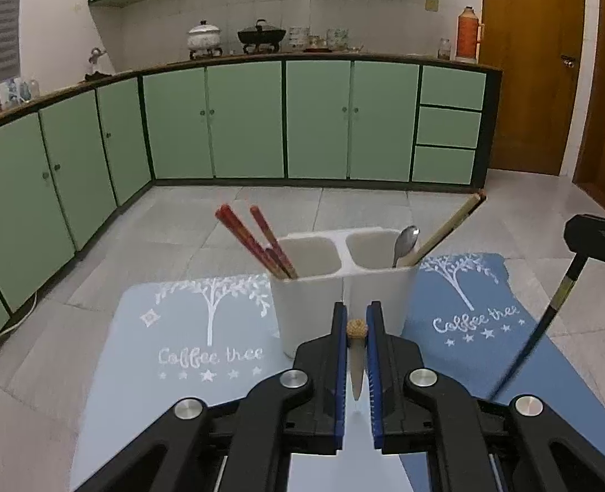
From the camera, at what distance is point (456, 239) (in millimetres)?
1480

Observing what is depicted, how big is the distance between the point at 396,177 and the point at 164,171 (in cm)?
149.1

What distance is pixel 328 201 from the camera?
6.046 ft

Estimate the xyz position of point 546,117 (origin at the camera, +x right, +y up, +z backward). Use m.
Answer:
(1.827, 0.966, -1.972)

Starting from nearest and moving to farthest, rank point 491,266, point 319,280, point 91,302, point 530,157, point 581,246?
point 581,246, point 319,280, point 491,266, point 91,302, point 530,157

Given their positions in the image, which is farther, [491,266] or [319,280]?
[491,266]

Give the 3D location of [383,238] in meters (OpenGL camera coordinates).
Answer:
(0.089, 0.008, -0.369)

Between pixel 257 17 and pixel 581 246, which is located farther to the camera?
pixel 257 17

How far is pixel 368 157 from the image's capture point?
1859mm

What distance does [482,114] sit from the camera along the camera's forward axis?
1.596 m

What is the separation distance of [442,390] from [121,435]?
0.353m

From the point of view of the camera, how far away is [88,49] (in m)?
1.775

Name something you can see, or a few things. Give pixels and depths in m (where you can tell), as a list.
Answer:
- white holder (345,285): 0.317 m
- wooden chopstick (356,328)

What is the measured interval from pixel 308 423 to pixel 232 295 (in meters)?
0.410

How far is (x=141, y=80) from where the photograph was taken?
70.09 inches

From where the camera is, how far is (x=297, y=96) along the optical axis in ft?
5.667

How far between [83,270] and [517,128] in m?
2.898

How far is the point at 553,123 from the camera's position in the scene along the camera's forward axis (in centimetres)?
198.0
